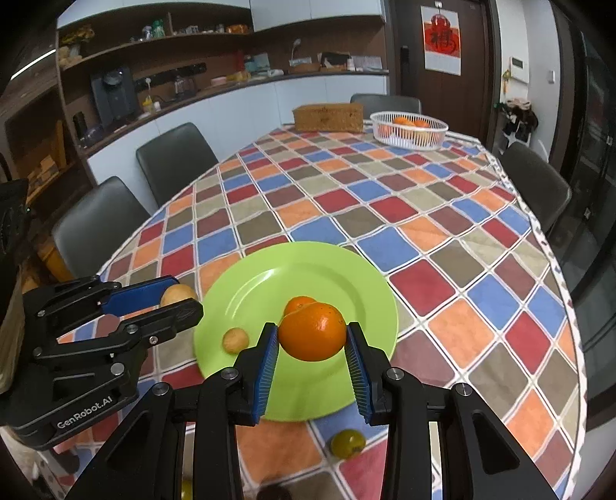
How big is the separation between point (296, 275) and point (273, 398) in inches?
5.97

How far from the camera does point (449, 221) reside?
350mm

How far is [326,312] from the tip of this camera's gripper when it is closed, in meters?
0.023

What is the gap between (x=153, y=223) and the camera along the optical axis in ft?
1.516

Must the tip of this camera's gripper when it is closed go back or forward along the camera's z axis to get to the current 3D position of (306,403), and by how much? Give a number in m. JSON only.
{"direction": "forward", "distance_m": 0.048}

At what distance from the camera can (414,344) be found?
0.218 metres

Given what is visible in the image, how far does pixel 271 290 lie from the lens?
28.2cm

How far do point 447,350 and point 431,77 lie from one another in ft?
7.426

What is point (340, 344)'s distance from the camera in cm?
10.9

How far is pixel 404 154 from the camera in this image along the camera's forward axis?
57.1cm

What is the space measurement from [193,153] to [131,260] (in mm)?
798

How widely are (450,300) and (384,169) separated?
36.9cm

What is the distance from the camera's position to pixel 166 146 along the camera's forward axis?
832 millimetres

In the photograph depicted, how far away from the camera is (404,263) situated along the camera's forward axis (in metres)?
0.297

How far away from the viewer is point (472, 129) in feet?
5.088

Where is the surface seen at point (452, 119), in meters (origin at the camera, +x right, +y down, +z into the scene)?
(1.282, -1.327, 1.586)

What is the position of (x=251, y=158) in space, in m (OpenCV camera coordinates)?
(-0.179, -0.318, 0.645)

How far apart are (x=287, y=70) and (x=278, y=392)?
2.280 meters

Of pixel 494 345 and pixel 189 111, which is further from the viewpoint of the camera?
pixel 189 111

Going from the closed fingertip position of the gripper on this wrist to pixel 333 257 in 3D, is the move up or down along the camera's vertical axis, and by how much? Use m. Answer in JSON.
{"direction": "up", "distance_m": 0.046}

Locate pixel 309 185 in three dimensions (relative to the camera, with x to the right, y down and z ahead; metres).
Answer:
(-0.005, -0.163, 0.470)

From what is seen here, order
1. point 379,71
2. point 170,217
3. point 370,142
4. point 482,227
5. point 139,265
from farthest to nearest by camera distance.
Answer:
1. point 379,71
2. point 370,142
3. point 170,217
4. point 139,265
5. point 482,227

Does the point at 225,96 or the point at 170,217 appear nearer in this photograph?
the point at 170,217

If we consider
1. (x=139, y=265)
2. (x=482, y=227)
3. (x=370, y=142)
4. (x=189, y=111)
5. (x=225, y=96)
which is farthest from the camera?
(x=225, y=96)

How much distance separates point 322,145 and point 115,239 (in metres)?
0.782

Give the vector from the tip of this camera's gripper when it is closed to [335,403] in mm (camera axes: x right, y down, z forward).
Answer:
(18, 79, 43)

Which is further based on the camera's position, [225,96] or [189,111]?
[225,96]
